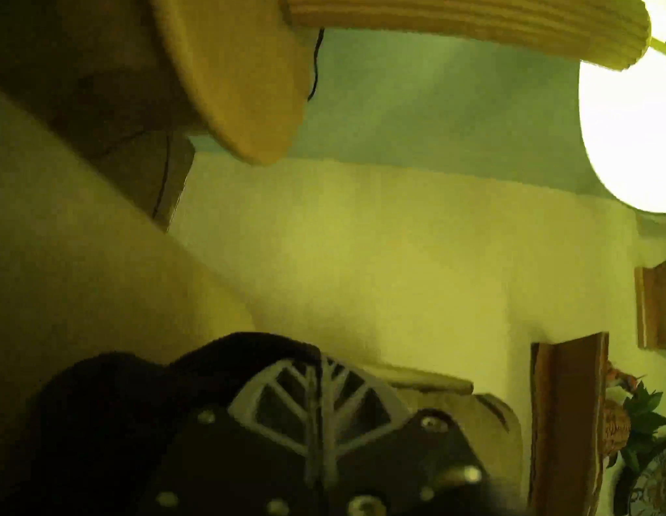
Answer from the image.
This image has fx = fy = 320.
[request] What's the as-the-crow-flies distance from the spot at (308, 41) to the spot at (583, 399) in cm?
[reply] 100.1
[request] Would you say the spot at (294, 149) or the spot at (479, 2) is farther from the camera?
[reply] spot at (294, 149)
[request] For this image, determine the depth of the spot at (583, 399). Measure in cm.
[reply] 72.1
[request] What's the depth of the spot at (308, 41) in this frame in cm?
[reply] 44.3
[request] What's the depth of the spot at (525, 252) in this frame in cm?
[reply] 105.7
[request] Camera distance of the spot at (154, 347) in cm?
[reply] 16.9
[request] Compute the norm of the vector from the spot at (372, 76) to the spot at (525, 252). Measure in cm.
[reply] 75.8
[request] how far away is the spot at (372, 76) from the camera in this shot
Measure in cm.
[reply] 85.2
